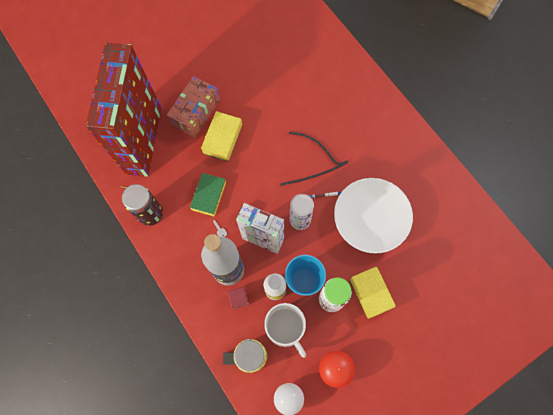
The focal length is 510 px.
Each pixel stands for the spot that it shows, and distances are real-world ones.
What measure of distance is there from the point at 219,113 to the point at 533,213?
1.308 m

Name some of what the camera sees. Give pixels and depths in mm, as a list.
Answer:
- bottle (275,286): 1126 mm
- box (260,227): 1098 mm
- cup (305,274): 1246 mm
- jar (250,355): 1094 mm

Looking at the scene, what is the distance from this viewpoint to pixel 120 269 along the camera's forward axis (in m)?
1.913

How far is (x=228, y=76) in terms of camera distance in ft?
4.629

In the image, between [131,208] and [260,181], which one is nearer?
[131,208]

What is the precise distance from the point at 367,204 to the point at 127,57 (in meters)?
0.660

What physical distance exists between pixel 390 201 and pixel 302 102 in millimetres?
357

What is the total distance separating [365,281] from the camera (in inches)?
47.37

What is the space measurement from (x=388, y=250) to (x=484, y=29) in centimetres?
143.6

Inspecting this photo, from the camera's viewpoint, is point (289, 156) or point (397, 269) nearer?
point (397, 269)

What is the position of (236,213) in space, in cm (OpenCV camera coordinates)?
(-10.2, 1.5, 129.8)

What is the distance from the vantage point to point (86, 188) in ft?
6.586

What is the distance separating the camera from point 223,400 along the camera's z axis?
1776 millimetres

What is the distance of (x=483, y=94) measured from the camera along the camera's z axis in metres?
2.102

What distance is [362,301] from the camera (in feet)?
3.911

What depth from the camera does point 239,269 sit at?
1160 mm

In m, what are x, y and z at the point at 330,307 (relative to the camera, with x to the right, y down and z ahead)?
(0.119, 0.221, 1.141)

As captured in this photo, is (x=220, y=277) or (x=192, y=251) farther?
(x=192, y=251)
